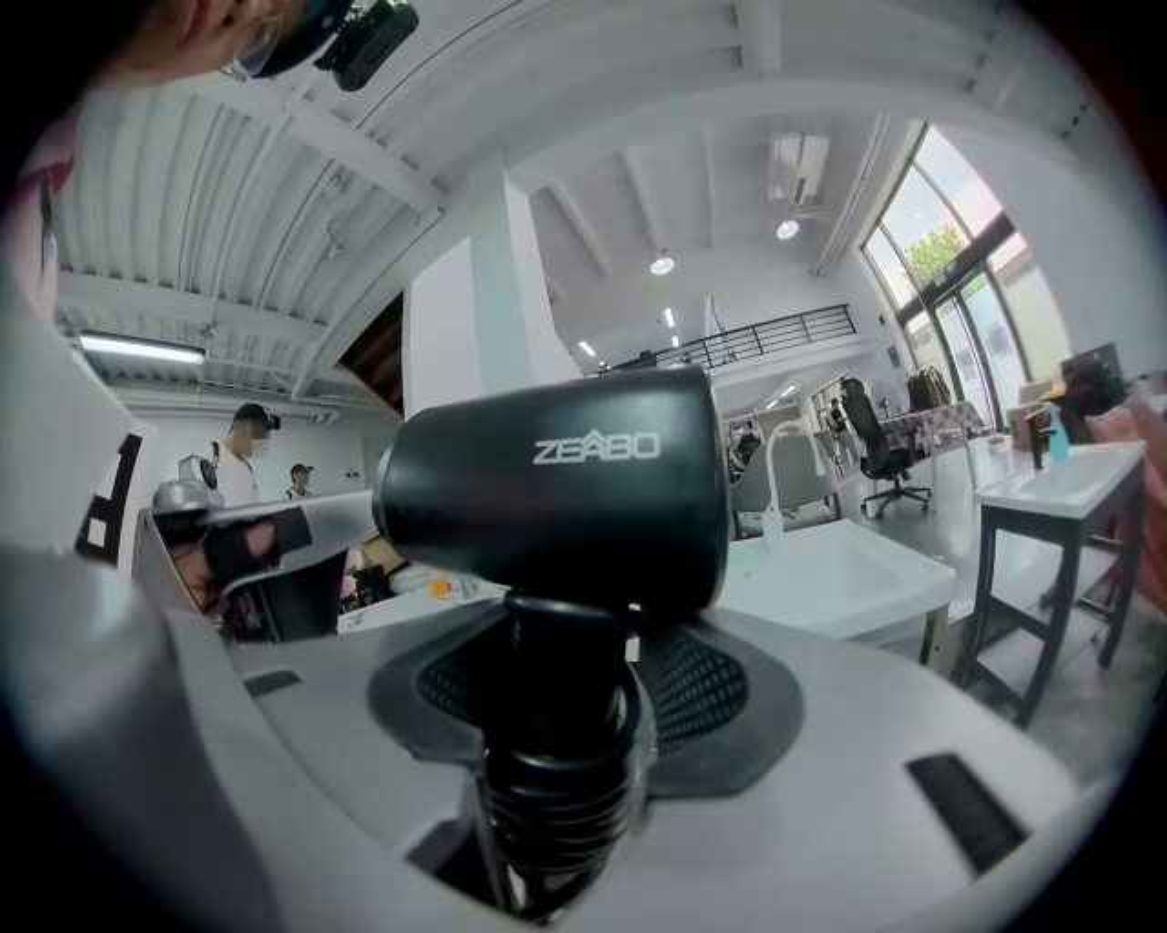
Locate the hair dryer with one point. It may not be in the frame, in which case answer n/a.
(547, 489)
